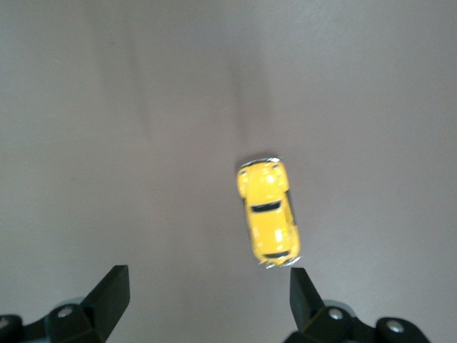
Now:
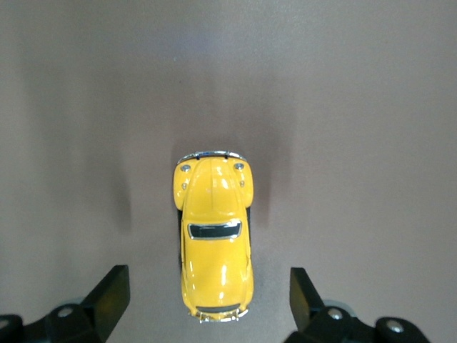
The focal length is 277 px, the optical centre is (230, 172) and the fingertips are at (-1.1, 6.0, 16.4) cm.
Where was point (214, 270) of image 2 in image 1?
[269, 231]
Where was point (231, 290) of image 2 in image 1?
[282, 242]
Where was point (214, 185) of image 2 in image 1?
[262, 180]
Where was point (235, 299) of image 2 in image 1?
[287, 247]
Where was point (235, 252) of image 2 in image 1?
[281, 219]
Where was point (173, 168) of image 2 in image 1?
[235, 174]
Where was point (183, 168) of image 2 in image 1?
[242, 173]
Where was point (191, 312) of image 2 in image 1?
[261, 262]
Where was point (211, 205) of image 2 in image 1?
[261, 192]
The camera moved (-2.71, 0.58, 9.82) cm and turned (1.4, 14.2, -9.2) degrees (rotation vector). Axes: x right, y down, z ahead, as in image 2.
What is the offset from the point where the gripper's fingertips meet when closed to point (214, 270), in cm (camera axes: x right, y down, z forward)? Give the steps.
Same point in image 1: (269, 231)
Lens distortion: small
With the camera's turn undone = (269, 231) rotated by (-1.4, -14.2, 9.2) degrees = (190, 238)
Disparity in y = 238 − 270 = -32 px
Pixels from centre = 238 − 172 = 66 px
Depth = (focal length × move down − pixels from centre × move ahead) / disparity = (277 × 0.58 − 66 × 9.82) / (-32) = (160.66 − 648.12) / (-32) = -487.46 / (-32) = 15.2 cm
Right of the camera = (x − centre x) × depth / focal length = (214 − 230) × 15.2 / 277 = -0.9 cm
Down from the camera = (y − centre y) × depth / focal length = (270 − 172) × 15.2 / 277 = 5.4 cm
From the fingertips = (right, down, depth) − fingertips = (-0.9, 5.4, 15.2) − (-1.1, 6.0, 16.4) = (0.2, -0.6, -1.2) cm
Between the fingers? yes
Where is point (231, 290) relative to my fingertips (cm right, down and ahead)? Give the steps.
Same point in image 1: (282, 242)
Lens distortion: small
With the camera's turn undone = (282, 242) rotated by (-1.4, -14.2, 9.2) degrees = (201, 250)
Disparity in y = 250 − 290 = -40 px
Pixels from centre = 250 − 172 = 78 px
Depth = (focal length × move down − pixels from centre × move ahead) / disparity = (277 × 0.58 − 78 × 9.82) / (-40) = (160.66 − 765.96) / (-40) = -605.3 / (-40) = 15.1 cm
Right of the camera = (x − centre x) × depth / focal length = (231 − 230) × 15.1 / 277 = 0.1 cm
Down from the camera = (y − centre y) × depth / focal length = (290 − 172) × 15.1 / 277 = 6.4 cm
From the fingertips = (right, down, depth) − fingertips = (0.1, 6.4, 15.1) − (-1.1, 6.0, 16.4) = (1.2, 0.4, -1.3) cm
Between the fingers? yes
